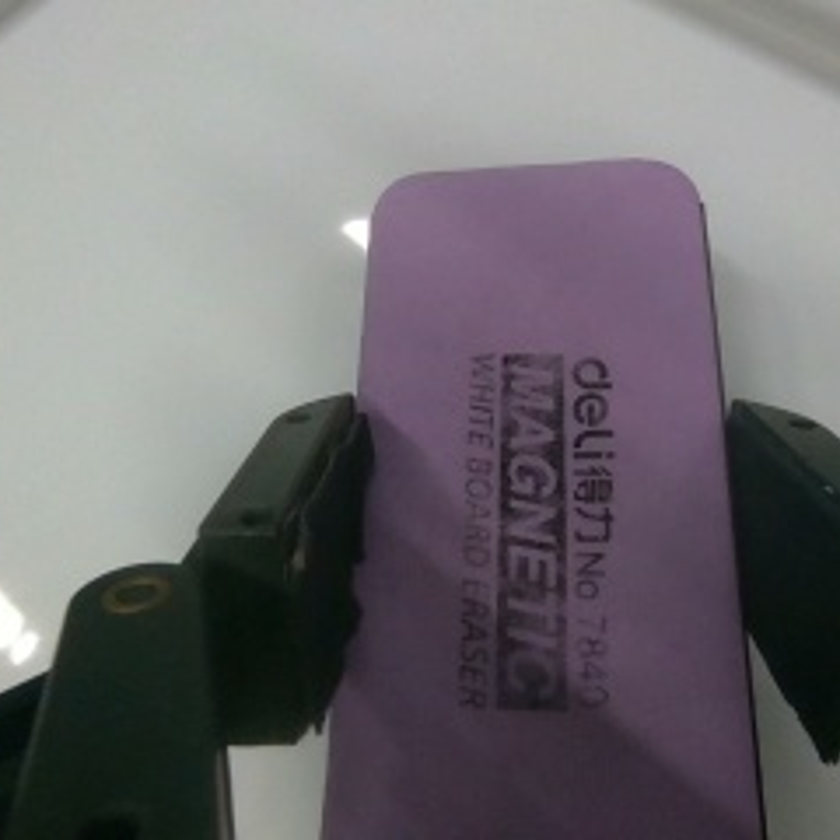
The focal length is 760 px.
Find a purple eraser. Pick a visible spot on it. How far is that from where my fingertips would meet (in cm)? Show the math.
Where the fingertips would meet: pixel (524, 464), depth ≈ 11.2 cm
Purple eraser: pixel (540, 708), depth ≈ 8.0 cm
Ahead = object depth − fingertip depth = 8.0 − 11.2 = -3.2 cm
Right of the fingertips ≈ -0.1 cm
Down from the fingertips ≈ 2.4 cm
Straight-line distance = √(ahead² + right² + down²) = √((-3.2)² + (-0.1)² + 2.4²) = 4.0 cm
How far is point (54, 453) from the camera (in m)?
0.139
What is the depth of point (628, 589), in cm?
8.3
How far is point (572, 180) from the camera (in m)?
0.099
